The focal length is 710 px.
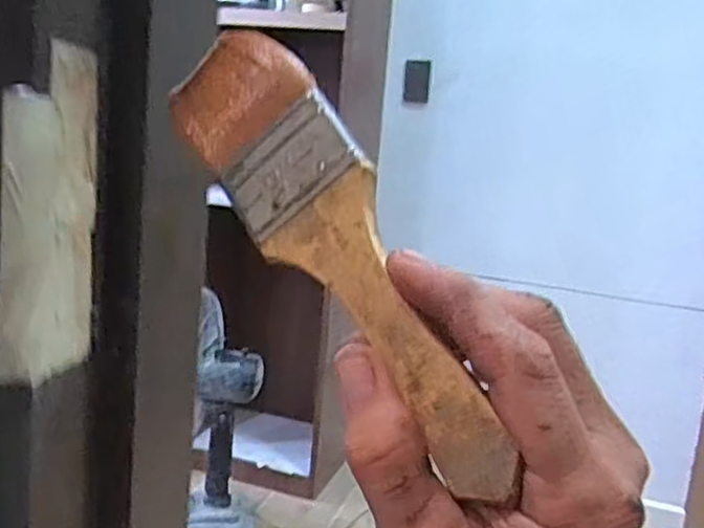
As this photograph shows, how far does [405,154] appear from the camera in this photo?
2379mm

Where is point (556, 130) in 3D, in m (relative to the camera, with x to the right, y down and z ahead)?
(0.648, -0.423, 2.239)

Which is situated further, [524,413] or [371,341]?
[371,341]

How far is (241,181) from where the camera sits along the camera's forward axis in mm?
229

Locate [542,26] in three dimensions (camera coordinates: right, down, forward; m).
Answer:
(0.581, -0.725, 2.160)

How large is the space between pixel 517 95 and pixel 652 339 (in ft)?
2.83

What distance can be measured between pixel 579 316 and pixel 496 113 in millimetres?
697

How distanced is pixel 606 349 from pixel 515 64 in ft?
3.05

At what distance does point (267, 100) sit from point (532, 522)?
0.15 metres

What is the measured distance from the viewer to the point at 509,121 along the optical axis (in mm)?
2278

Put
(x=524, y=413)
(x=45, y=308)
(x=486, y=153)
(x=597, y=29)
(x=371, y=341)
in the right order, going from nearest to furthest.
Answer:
(x=524, y=413), (x=371, y=341), (x=45, y=308), (x=597, y=29), (x=486, y=153)

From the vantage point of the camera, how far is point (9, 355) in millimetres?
253

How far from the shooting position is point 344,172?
21.6 cm

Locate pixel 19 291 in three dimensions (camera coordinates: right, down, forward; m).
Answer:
(-0.117, 0.010, 0.250)

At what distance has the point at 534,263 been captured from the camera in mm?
2399

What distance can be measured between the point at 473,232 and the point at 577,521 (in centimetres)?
228.4

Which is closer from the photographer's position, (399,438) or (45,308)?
(399,438)

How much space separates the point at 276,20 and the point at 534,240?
3.633 feet

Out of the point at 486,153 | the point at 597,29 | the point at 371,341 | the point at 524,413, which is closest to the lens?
the point at 524,413

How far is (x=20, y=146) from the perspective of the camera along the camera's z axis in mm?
240

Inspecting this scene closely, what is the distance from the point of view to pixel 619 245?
86.98 inches

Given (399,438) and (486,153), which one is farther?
(486,153)

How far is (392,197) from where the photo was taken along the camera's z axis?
96.02 inches
